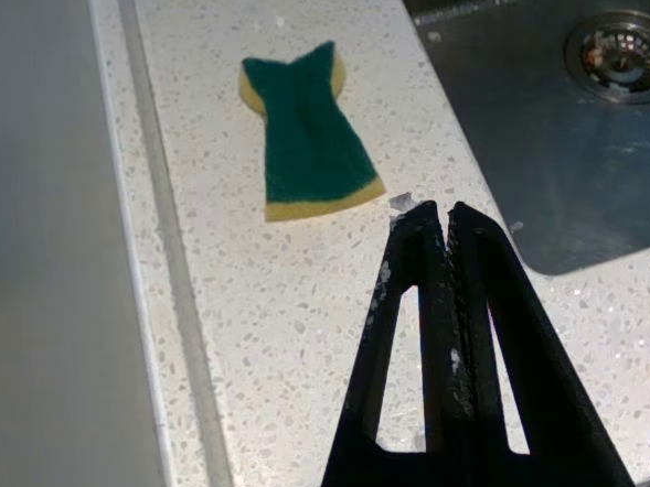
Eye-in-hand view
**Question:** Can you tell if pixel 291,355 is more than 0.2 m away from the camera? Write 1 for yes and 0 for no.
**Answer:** 1

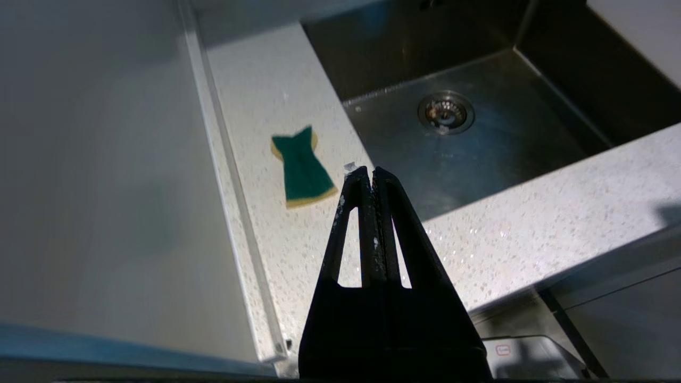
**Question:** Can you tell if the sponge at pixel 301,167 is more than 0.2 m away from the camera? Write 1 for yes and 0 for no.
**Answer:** 1

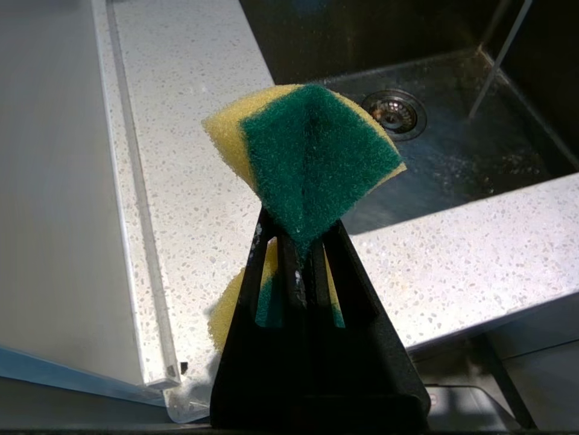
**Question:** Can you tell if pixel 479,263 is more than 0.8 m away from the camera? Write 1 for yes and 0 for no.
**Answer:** 0

